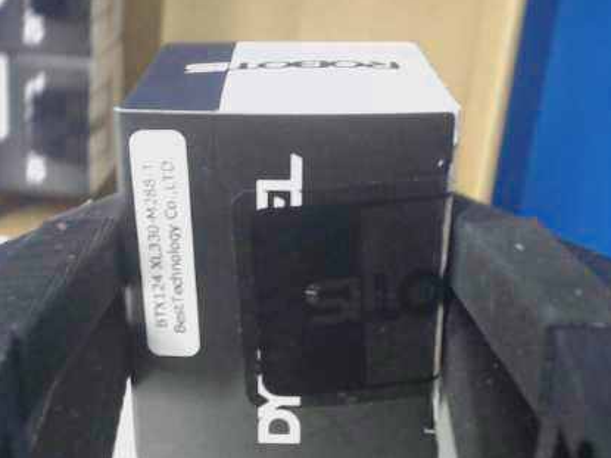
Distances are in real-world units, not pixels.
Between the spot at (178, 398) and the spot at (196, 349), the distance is 1 cm.
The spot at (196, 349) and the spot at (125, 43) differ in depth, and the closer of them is the spot at (196, 349).
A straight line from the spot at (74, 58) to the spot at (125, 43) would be 5 cm long.
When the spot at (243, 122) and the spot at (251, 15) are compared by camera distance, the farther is the spot at (251, 15).
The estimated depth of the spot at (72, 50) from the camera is 39 cm.
